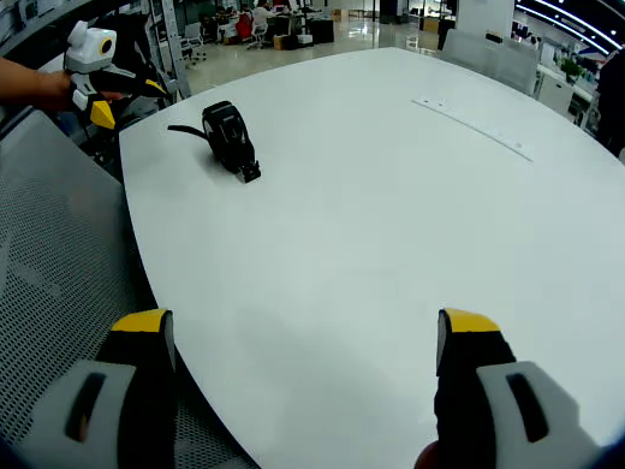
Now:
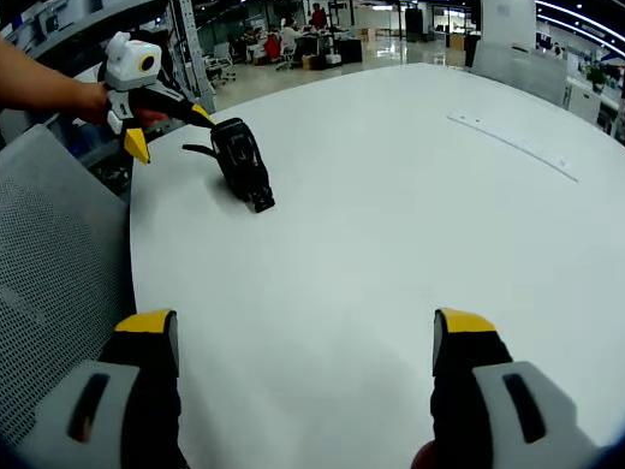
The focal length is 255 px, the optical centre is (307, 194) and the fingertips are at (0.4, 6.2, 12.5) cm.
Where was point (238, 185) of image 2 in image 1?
[228, 160]
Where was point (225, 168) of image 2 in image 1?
[215, 145]
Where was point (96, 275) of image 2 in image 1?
[106, 250]
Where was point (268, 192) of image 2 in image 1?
[255, 164]
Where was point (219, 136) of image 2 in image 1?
[211, 117]
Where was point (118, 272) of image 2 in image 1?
[123, 247]
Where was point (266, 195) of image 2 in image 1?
[253, 167]
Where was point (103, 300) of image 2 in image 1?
[114, 273]
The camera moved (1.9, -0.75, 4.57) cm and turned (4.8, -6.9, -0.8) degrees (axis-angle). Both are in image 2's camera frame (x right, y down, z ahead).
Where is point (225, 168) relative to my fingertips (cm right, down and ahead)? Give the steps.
In image 1: (215, 145)
Lens distortion: small
Corrected for the turn = (215, 145) rotated by (-4.8, 6.9, 0.8) degrees = (250, 167)
Disparity in x = 250 − 225 = 25 px
Pixels from centre = 250 − 307 = -57 px
Depth = (focal length × move right − pixels from centre × move ahead) / disparity = (255 × 1.9 − (-57) × 4.57) / 25 = (484.5 − (-260.49)) / 25 = 744.99 / 25 = 29.8 cm
Right of the camera ≈ -10.0 cm
Down from the camera ≈ -3.2 cm
From the fingertips = (right, down, depth) − fingertips = (-10.0, -3.2, 29.8) − (0.4, 6.2, 12.5) = (-10.4, -9.4, 17.3) cm
Between the fingers? no
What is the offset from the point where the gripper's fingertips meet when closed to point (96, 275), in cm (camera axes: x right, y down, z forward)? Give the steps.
In image 1: (106, 250)
Lens distortion: too large to triangulate
Depth ≈ 18.8 cm
Right of the camera ≈ -22.1 cm
Down from the camera ≈ 8.5 cm
From the fingertips = (right, down, depth) − fingertips = (-22.1, 8.5, 18.8) − (0.4, 6.2, 12.5) = (-22.5, 2.3, 6.3) cm
Between the fingers? no
